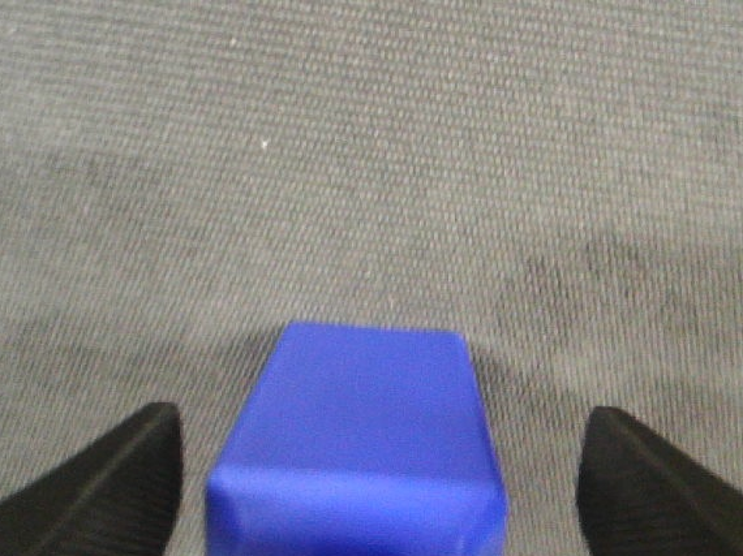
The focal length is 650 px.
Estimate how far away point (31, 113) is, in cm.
15.9
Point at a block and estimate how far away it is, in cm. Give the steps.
Position in the image: (364, 444)
Endpoints: (210, 473), (499, 473)
Apparent size = 499 − 210 = 289 px
Physical size ≈ 4.4 cm
Distance = focal length × physical size / apparent size = 650 × 4.4 / 289 = 9.9 cm
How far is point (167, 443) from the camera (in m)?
0.110
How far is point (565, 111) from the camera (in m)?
0.155
